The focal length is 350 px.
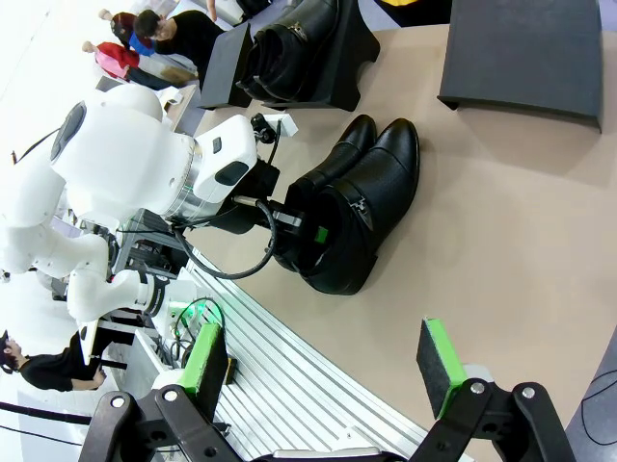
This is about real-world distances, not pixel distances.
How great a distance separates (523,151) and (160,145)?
41.1cm

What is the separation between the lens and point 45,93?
2.555 meters

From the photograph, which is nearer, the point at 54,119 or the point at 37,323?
the point at 37,323

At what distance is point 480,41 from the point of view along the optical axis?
1.178ft

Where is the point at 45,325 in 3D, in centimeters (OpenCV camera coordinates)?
(-214.8, 71.8, 220.6)

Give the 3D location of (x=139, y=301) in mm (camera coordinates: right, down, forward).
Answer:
(-494, 186, 922)

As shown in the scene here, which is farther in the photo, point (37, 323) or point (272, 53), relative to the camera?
point (37, 323)

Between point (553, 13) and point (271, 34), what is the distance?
18.03 inches

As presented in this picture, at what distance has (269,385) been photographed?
29.28 inches

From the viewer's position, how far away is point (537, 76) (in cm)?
30.6

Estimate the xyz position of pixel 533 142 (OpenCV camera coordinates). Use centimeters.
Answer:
(27.9, -11.8, 36.1)

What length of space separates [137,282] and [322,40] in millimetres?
791

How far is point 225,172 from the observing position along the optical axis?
317 mm

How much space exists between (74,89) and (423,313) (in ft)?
12.401

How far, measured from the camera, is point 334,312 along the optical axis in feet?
1.658

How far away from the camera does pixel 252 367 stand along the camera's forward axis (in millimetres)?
800

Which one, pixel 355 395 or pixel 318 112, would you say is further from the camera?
pixel 318 112

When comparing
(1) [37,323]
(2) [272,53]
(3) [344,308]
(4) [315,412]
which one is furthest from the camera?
(1) [37,323]

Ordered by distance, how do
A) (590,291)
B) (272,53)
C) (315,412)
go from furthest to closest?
(315,412) > (272,53) > (590,291)

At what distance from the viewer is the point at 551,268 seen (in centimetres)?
31.4

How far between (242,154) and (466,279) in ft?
0.941

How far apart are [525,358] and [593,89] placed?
0.299 metres

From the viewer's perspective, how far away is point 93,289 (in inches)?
30.63
